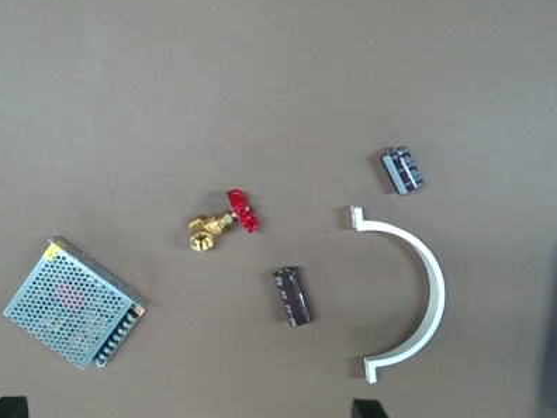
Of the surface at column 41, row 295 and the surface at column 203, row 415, the surface at column 203, row 415 is lower.
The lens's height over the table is 0.617 metres.
